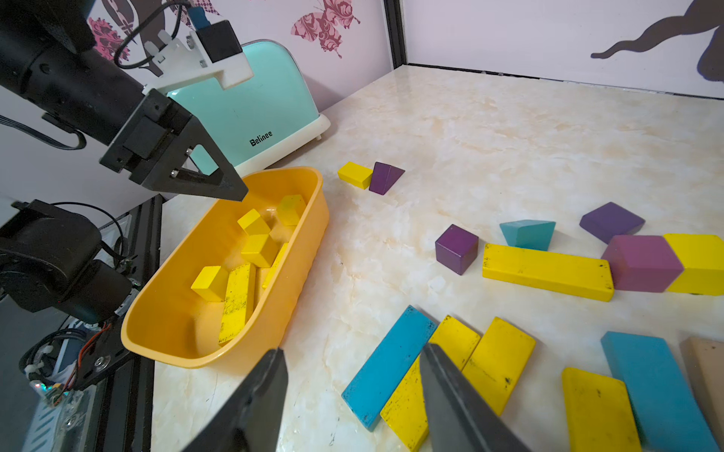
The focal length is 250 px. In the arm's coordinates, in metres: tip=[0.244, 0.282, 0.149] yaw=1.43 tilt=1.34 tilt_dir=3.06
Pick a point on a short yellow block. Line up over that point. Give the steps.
Short yellow block: at (602, 426)
Going straight down, the gripper lands at: (400, 440)
Offset right in the image ≈ 0.119 m
Offset up in the image ≈ 0.002 m
Image right, in the arm's axes = (cos(yaw), sin(yaw)) = (cos(1.43), sin(1.43)) = (0.140, 0.990)
Image up, in the arm's axes = (-sin(yaw), cos(yaw)) = (-0.990, 0.140)
Move = offset right * image right + offset up * image up = 0.119 * (0.140, 0.990) + 0.002 * (-0.990, 0.140) = (0.015, 0.118) m
Goal = tip + move = (0.244, 0.282) + (0.015, 0.118) = (0.259, 0.400) m
Distance to move = sqrt(0.015^2 + 0.118^2) = 0.119 m
Lined up already (within 0.02 m)? 0.119 >= 0.02, so no
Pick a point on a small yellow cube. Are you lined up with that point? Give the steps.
Small yellow cube: at (209, 284)
Going straight down, the gripper lands at: (400, 440)
Offset right in the image ≈ -0.201 m
Offset up in the image ≈ 0.137 m
Image right, in the arm's axes = (cos(yaw), sin(yaw)) = (cos(1.43), sin(1.43)) = (0.140, 0.990)
Image up, in the arm's axes = (-sin(yaw), cos(yaw)) = (-0.990, 0.140)
Move = offset right * image right + offset up * image up = -0.201 * (0.140, 0.990) + 0.137 * (-0.990, 0.140) = (-0.164, -0.180) m
Goal = tip + move = (0.244, 0.282) + (-0.164, -0.180) = (0.080, 0.102) m
Distance to move = sqrt((-0.164)^2 + (-0.180)^2) = 0.244 m
Lined up (within 0.02 m)? 0.244 >= 0.02, so no
